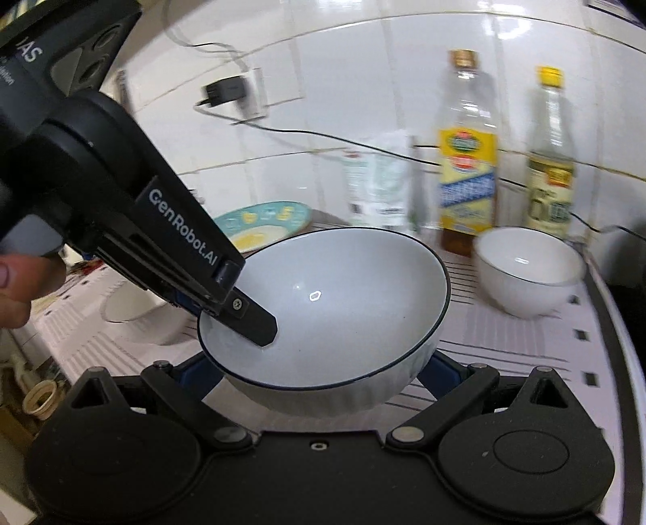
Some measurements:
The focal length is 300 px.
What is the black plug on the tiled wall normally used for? It is normally used to connect an electrical device to the mains power supply.
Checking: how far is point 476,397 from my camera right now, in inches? 2.6 in
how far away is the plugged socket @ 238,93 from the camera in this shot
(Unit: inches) 16.4 in
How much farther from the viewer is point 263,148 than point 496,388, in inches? 16.6 in
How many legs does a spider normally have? A spider normally has eight legs.
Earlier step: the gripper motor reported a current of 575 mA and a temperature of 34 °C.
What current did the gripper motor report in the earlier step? 575 mA
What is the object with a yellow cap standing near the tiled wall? It is a bottle.
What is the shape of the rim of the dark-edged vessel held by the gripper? The rim is round.
